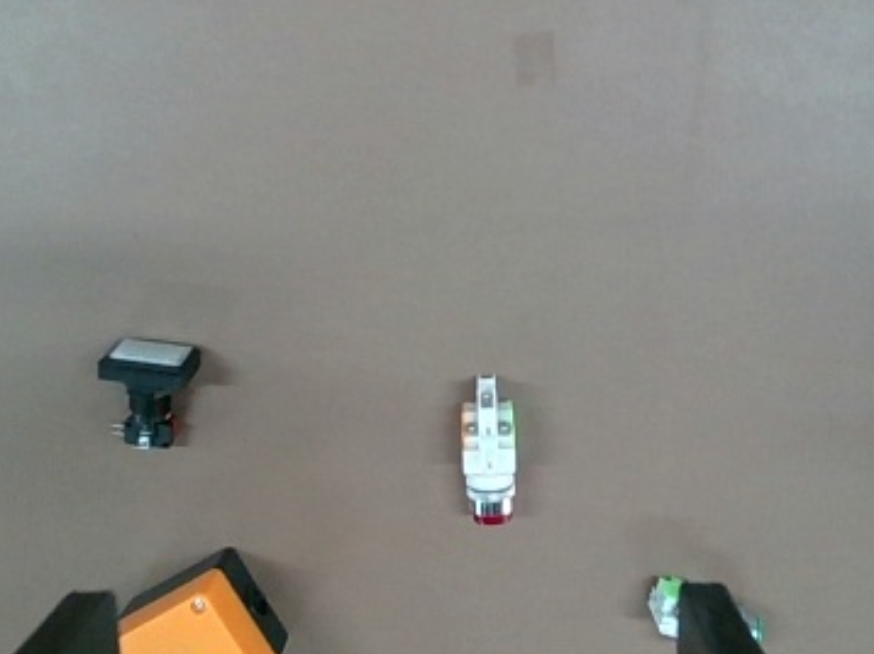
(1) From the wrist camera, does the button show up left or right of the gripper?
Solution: right
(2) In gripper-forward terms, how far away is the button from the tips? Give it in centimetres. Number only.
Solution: 36.3
